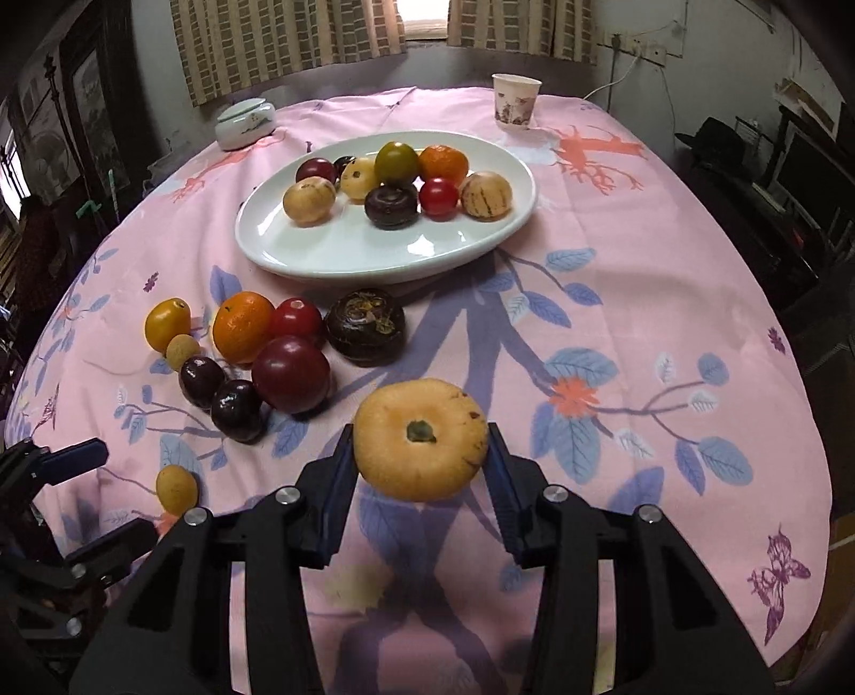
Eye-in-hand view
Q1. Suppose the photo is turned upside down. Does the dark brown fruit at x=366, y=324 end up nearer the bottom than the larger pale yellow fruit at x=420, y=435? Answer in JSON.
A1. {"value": "yes"}

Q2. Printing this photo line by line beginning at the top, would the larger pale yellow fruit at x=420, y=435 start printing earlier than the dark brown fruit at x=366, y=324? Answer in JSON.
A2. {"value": "no"}

